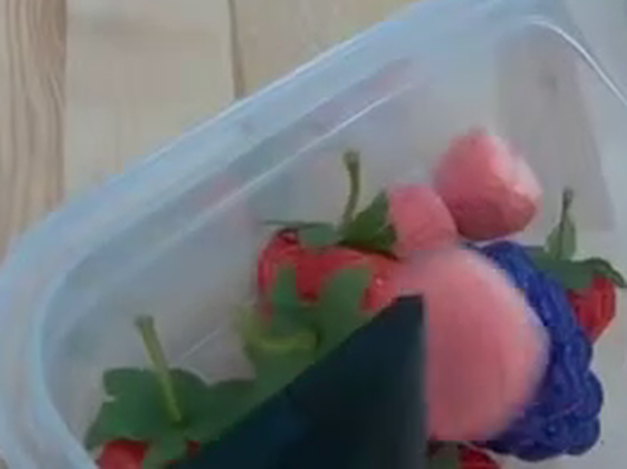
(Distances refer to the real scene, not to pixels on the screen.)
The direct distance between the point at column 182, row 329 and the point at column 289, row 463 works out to 5.5 inches.
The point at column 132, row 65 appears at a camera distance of 8.7 inches.
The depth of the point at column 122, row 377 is 6.5 inches.
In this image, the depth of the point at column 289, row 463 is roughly 2.5 inches.
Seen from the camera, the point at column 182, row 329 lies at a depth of 7.9 inches.
